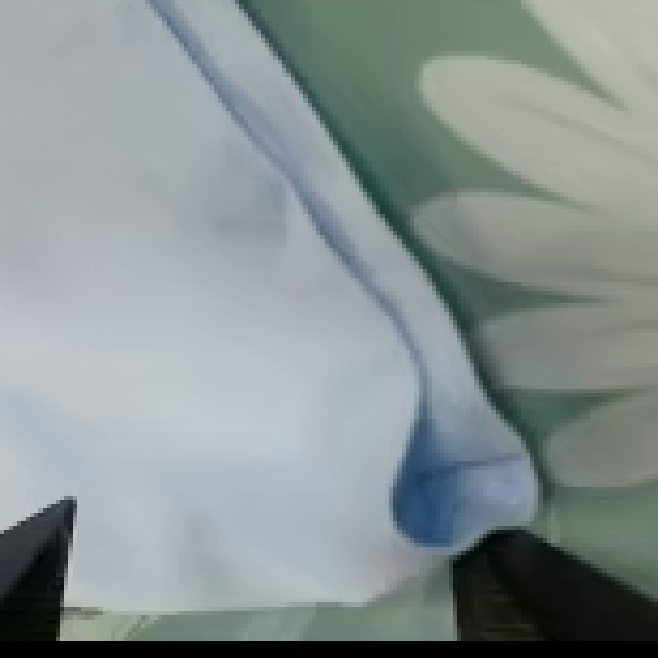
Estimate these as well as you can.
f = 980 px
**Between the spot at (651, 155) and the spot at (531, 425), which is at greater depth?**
spot at (531, 425)

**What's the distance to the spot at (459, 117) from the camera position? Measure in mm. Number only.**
139

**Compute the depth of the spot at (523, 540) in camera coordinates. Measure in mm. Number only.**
172

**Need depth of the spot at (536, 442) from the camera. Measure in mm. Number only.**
170

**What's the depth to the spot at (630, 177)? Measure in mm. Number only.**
134

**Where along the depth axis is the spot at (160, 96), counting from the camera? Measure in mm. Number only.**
157

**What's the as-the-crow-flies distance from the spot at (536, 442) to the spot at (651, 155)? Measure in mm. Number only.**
58

